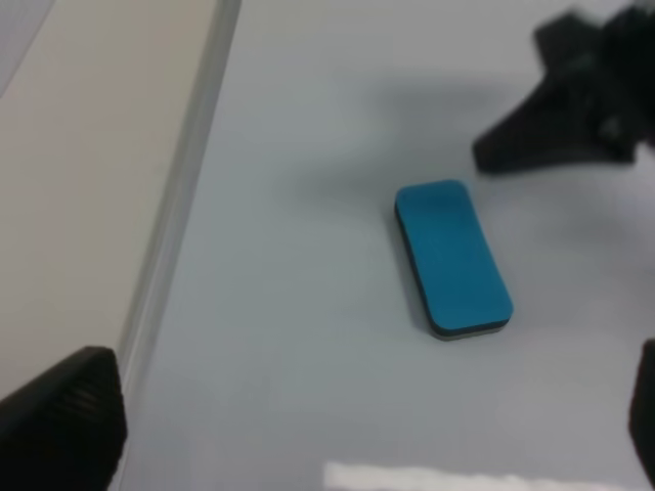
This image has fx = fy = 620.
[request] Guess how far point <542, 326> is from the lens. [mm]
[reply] About 389 millimetres
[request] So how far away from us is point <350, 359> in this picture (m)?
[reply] About 0.381 metres
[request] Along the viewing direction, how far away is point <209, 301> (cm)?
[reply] About 40.5 centimetres
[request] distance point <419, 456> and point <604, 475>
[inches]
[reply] About 4.0 inches
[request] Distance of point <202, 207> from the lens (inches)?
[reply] About 17.4 inches
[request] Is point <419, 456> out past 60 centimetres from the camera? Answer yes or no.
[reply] No
